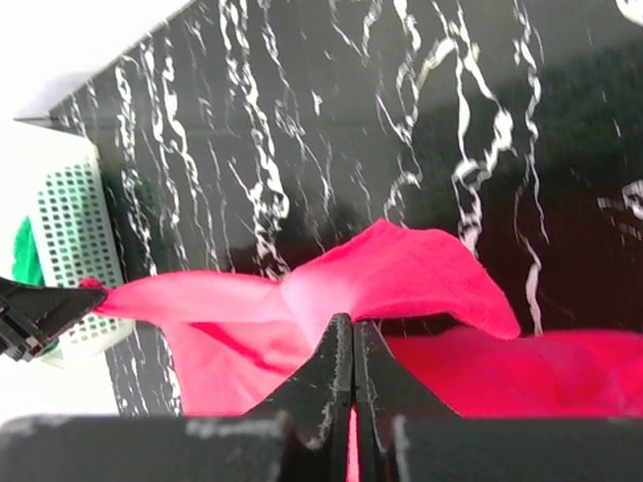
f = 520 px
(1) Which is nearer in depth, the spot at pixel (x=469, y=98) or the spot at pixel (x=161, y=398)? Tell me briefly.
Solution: Looks like the spot at pixel (x=469, y=98).
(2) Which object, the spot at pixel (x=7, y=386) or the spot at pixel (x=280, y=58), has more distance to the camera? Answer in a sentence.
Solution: The spot at pixel (x=7, y=386) is further away.
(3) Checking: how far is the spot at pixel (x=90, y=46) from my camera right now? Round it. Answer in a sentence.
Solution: Its depth is about 24 inches.
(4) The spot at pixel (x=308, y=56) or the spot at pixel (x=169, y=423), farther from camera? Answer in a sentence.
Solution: The spot at pixel (x=308, y=56) lies farther out.
